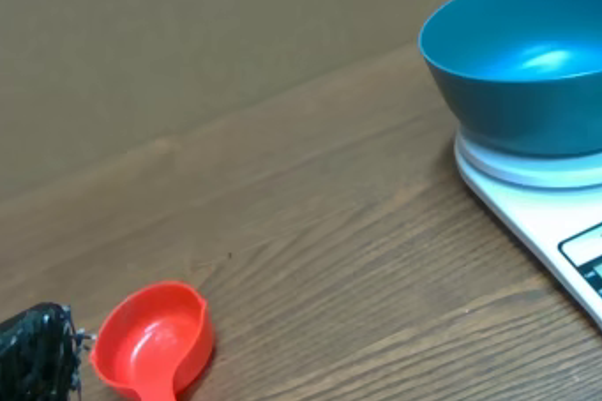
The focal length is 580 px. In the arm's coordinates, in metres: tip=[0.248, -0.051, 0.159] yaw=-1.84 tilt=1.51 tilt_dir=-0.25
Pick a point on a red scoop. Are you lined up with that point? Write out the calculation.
Red scoop: pixel (150, 354)
Going straight down, the gripper lands: below the picture
Offset right in the picture ≈ -0.164 m
Offset up in the picture ≈ 0.156 m
Picture right, in the arm's axes = (cos(yaw), sin(yaw)) = (cos(-1.84), sin(-1.84)) = (-0.266, -0.964)
Picture up, in the arm's axes = (-sin(yaw), cos(yaw)) = (0.964, -0.266)
Move = offset right * picture right + offset up * picture up = -0.164 * (-0.266, -0.964) + 0.156 * (0.964, -0.266) = (0.194, 0.117) m
Goal = tip + move = (0.248, -0.051) + (0.194, 0.117) = (0.442, 0.066) m
Length of the move = sqrt(0.194^2 + 0.117^2) = 0.227 m
Lined up (within 0.02 m)? 0.227 >= 0.02, so no
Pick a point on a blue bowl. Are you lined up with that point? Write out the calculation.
Blue bowl: pixel (562, 50)
Going straight down, the gripper lands: below the picture
Offset right in the picture ≈ 0.125 m
Offset up in the picture ≈ 0.330 m
Picture right, in the arm's axes = (cos(yaw), sin(yaw)) = (cos(-1.84), sin(-1.84)) = (-0.266, -0.964)
Picture up, in the arm's axes = (-sin(yaw), cos(yaw)) = (0.964, -0.266)
Move = offset right * picture right + offset up * picture up = 0.125 * (-0.266, -0.964) + 0.330 * (0.964, -0.266) = (0.285, -0.208) m
Goal = tip + move = (0.248, -0.051) + (0.285, -0.208) = (0.533, -0.259) m
Length of the move = sqrt(0.285^2 + (-0.208)^2) = 0.353 m
Lined up (within 0.02 m)? 0.353 >= 0.02, so no
